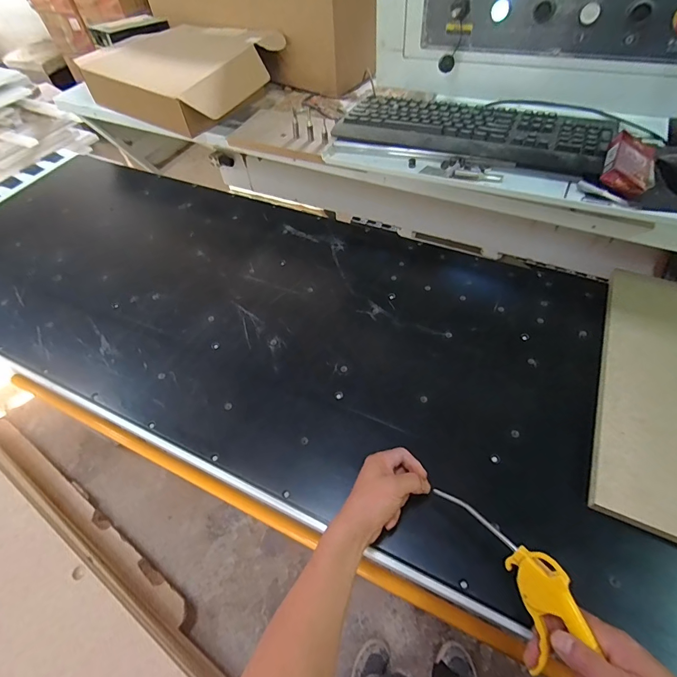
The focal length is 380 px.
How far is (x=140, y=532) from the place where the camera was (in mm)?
1444

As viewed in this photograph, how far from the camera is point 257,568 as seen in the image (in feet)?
4.382

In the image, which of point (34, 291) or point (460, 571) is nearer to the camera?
point (460, 571)

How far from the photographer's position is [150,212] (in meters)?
0.950

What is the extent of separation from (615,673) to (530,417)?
31.4cm

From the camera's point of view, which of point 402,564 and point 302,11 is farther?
point 302,11

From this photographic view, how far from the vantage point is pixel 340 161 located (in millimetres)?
703

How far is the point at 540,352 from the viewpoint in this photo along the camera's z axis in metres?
0.659

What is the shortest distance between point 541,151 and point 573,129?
0.275 feet

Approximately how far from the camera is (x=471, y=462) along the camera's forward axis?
0.562 m

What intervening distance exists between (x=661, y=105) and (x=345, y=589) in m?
0.830

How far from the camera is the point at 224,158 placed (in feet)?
4.212

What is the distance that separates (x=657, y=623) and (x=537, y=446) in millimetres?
218

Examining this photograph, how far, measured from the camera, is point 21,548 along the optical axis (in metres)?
1.066

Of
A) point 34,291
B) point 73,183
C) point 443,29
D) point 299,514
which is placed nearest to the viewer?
point 299,514

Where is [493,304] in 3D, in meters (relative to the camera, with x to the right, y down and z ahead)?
(0.296, -0.065, 0.733)

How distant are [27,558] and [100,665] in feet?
1.190

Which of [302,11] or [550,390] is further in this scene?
[302,11]

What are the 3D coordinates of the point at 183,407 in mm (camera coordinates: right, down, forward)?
(-254, 114, 632)

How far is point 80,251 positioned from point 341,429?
0.734 metres

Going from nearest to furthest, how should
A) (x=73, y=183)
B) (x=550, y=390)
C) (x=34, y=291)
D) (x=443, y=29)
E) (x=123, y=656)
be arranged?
(x=550, y=390), (x=443, y=29), (x=34, y=291), (x=123, y=656), (x=73, y=183)

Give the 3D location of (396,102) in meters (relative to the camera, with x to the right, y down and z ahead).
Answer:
(0.110, -0.451, 0.735)

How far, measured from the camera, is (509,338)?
2.254 feet
